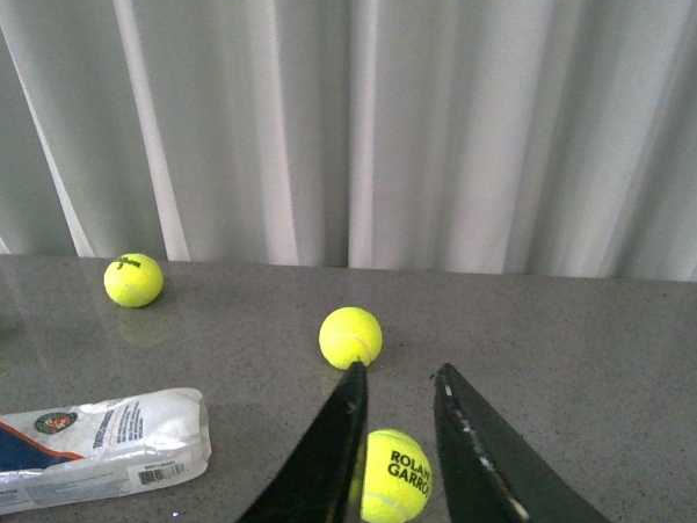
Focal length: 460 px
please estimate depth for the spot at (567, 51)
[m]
0.566 m
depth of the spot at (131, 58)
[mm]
552 mm
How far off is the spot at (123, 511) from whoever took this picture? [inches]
14.1 in
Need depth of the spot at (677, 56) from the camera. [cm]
53.6 cm
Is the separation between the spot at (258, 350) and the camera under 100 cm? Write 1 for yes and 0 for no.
1
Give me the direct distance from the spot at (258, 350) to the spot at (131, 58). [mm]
378 mm
